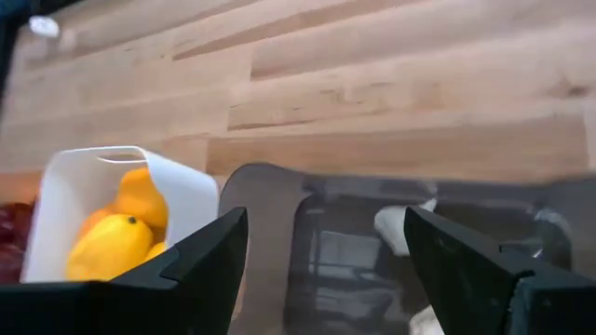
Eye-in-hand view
The distance from the camera to pixel (284, 272) is 24 centimetres.
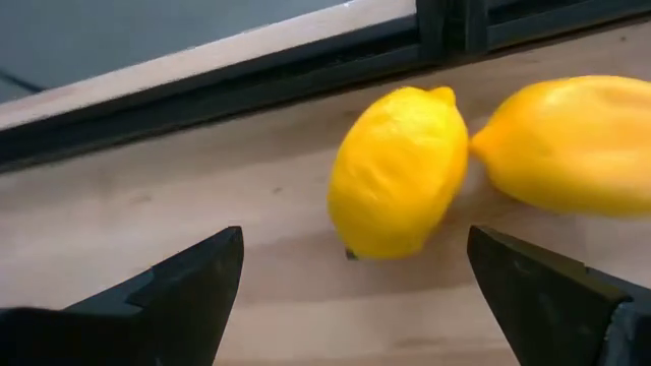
The distance from the camera to pixel (244, 43) is 16 centimetres.
